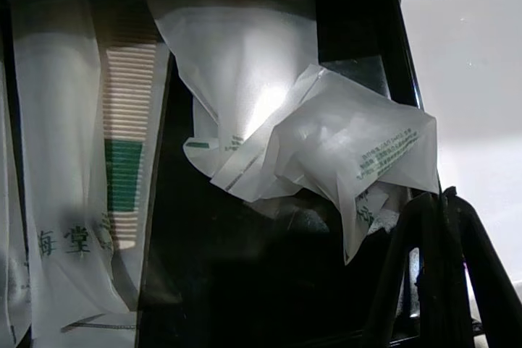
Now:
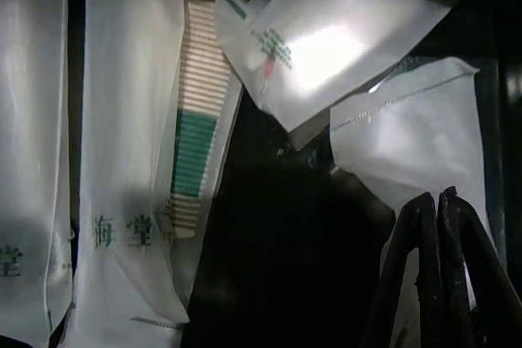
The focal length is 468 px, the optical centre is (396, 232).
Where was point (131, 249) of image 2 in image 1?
[70, 256]
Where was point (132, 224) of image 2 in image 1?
[69, 234]
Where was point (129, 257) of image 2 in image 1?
[69, 262]
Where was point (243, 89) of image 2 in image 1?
[162, 114]
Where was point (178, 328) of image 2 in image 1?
[132, 328]
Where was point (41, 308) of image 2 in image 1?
[4, 324]
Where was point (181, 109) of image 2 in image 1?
[109, 139]
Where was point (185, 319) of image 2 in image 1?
[132, 316]
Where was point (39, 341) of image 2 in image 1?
out of view
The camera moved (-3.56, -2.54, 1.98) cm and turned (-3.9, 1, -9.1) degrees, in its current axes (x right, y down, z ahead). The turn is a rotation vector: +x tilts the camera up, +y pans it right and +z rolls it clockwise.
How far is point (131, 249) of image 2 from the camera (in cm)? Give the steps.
In image 1: (70, 256)
Lens distortion: small
Corrected for the turn = (70, 256) rotated by (3.9, -1, 9.1) degrees = (60, 171)
Parallax in y = 171 - 249 = -78 px
Pixels from centre = 171 - 232 = -61 px
Depth = (focal length · move down - pixels from centre · move ahead) / parallax = (468 · (-2.54) - (-61) · 1.98) / (-78) = (-1188.72 - (-120.78)) / (-78) = -1067.94 / (-78) = 13.7 cm
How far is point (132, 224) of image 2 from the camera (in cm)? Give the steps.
In image 1: (69, 234)
Lens distortion: small
Corrected for the turn = (69, 234) rotated by (3.9, -1, 9.1) degrees = (61, 149)
Parallax in y = 149 - 224 = -75 px
Pixels from centre = 149 - 232 = -83 px
Depth = (focal length · move down - pixels from centre · move ahead) / parallax = (468 · (-2.54) - (-83) · 1.98) / (-75) = (-1188.72 - (-164.34)) / (-75) = -1024.38 / (-75) = 13.7 cm
